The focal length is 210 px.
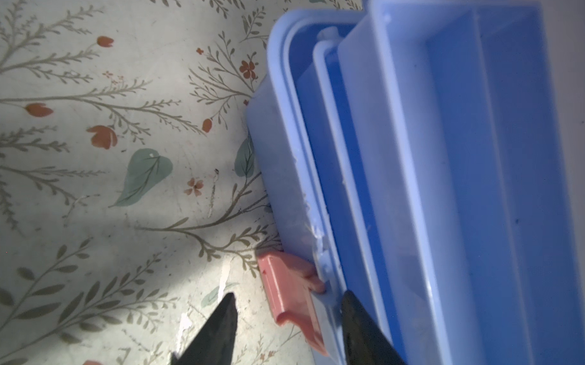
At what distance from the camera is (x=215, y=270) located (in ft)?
0.441

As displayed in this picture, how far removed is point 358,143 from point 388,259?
1.87 inches

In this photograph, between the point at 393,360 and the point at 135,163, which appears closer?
the point at 393,360

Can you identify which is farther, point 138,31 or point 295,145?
point 138,31

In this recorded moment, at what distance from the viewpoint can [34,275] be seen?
0.301ft

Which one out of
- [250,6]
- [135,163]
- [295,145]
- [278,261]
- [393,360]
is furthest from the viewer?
[250,6]

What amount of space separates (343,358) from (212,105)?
147mm

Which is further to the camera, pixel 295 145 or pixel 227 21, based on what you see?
pixel 227 21

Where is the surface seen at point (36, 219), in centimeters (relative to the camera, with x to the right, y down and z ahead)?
(-11.4, 1.5, 9.3)

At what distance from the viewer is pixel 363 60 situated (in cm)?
7.2

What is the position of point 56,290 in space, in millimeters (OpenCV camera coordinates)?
(-107, 46, 95)

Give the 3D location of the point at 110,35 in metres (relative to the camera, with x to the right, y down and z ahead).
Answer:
(-0.096, -0.073, 0.111)

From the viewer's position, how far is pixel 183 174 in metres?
0.127

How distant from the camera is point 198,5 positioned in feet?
0.450

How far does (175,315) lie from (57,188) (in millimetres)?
84

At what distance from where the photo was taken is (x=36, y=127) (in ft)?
0.310

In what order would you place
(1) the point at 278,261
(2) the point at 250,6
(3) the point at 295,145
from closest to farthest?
1. (3) the point at 295,145
2. (1) the point at 278,261
3. (2) the point at 250,6

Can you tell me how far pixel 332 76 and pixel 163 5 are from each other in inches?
4.63

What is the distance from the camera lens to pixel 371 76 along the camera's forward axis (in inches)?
2.79

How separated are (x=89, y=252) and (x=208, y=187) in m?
0.063

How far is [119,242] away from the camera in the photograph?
0.109 metres

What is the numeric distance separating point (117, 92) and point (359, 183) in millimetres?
130

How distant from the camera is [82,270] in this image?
0.100 metres
